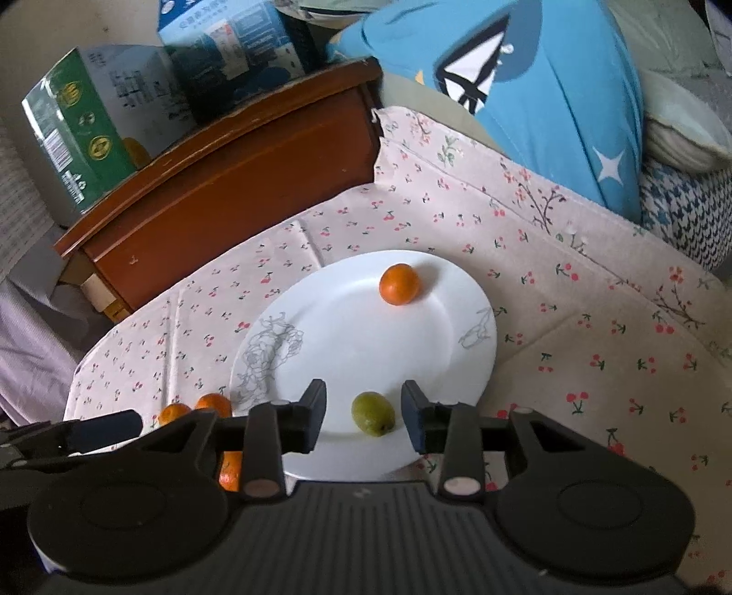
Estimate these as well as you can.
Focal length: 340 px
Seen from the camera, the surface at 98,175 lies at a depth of 31 centimeters.
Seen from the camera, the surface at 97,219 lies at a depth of 33 centimeters.
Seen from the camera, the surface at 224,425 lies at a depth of 9 centimeters.
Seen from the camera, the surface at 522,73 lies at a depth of 15 centimeters.
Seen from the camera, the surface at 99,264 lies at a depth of 38 centimeters.
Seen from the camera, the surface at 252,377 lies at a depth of 26 centimeters.
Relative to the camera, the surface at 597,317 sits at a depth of 20 centimeters.
